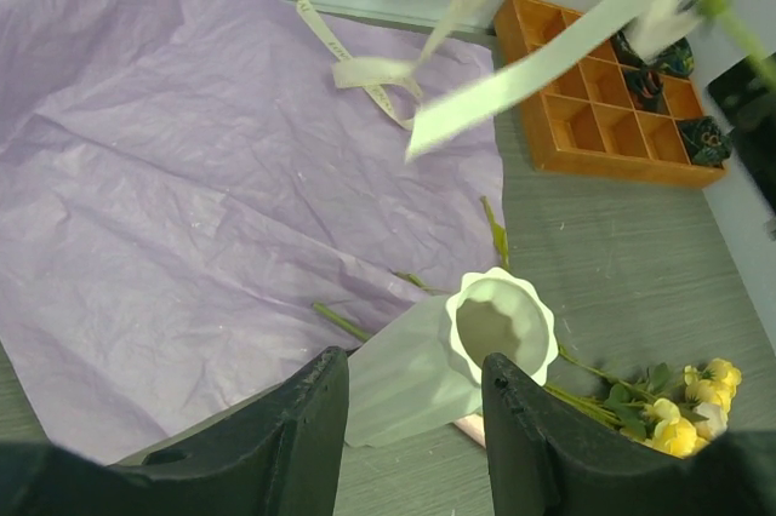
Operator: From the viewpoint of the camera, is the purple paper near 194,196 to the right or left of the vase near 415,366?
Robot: Left.
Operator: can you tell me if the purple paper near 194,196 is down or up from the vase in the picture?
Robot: Up.
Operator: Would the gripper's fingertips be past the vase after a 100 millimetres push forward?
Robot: Yes.
